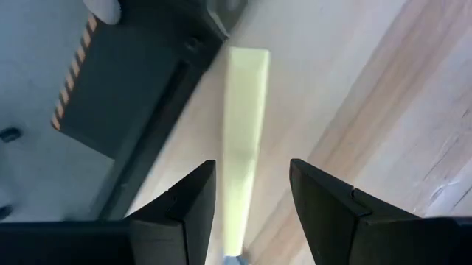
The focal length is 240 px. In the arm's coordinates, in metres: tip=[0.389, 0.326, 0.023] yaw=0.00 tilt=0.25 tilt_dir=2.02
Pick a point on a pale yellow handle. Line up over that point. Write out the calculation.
Pale yellow handle: pixel (242, 140)
Where the gripper would land: (258, 161)
Offset right in the picture ≈ -0.008 m
Offset up in the picture ≈ 0.011 m
Picture right, in the arm's axes = (cos(yaw), sin(yaw)) = (cos(0.00), sin(0.00)) = (1.000, 0.000)
Picture up, in the arm's axes = (-sin(yaw), cos(yaw)) = (0.000, 1.000)
Move = offset right × picture right + offset up × picture up = -0.008 × (1.000, 0.000) + 0.011 × (0.000, 1.000) = (-0.008, 0.011) m
New position = tip + move = (0.389, 0.326) + (-0.008, 0.011) = (0.381, 0.337) m
Distance to move = √((-0.008)² + 0.011²) = 0.014 m
Lined up before the move (within 0.02 m)? 0.014 < 0.02, so yes
